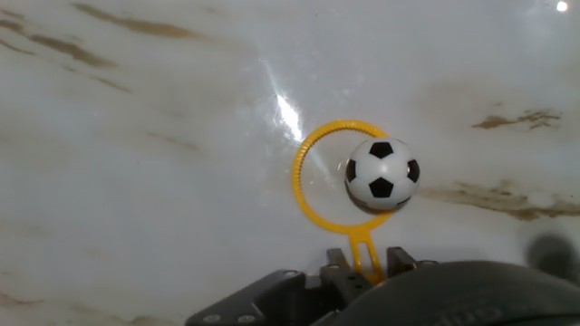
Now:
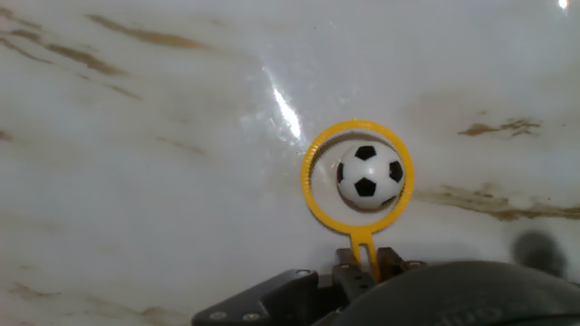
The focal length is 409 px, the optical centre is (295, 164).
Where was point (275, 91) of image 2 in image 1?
[273, 83]
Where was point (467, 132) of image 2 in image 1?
[481, 125]
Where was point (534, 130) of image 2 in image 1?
[553, 123]
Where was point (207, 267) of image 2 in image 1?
[201, 273]
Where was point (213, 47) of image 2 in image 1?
[207, 36]
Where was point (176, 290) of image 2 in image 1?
[168, 297]
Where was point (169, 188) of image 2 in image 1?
[161, 188]
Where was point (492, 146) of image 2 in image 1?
[508, 140]
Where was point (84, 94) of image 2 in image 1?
[70, 88]
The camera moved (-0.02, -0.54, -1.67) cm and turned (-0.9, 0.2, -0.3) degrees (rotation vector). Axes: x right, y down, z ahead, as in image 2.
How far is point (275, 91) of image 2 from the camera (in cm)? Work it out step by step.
Match in image 1: (273, 83)
Lens distortion: small
Corrected for the turn = (273, 83) rotated by (0.9, -0.2, 0.3) degrees = (272, 76)
Disparity in y = 76 - 91 = -15 px
Pixels from centre = 76 - 164 = -88 px
Depth = (focal length * move down - pixels from centre * move ahead) / disparity = (409 * (-0.54) - (-88) * (-1.67)) / (-15) = (-220.86 - 146.96) / (-15) = -367.82 / (-15) = 24.5 cm
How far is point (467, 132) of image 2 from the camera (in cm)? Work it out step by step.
Match in image 1: (481, 125)
Lens distortion: small
Corrected for the turn = (481, 125) rotated by (0.9, -0.2, 0.3) degrees = (480, 120)
Disparity in x = 480 - 467 = 13 px
Pixels from centre = 480 - 295 = 185 px
Depth = (focal length * move right - pixels from centre * move ahead) / disparity = (409 * (-0.02) - 185 * (-1.67)) / 13 = (-8.18 - (-308.95)) / 13 = 300.77 / 13 = 23.1 cm
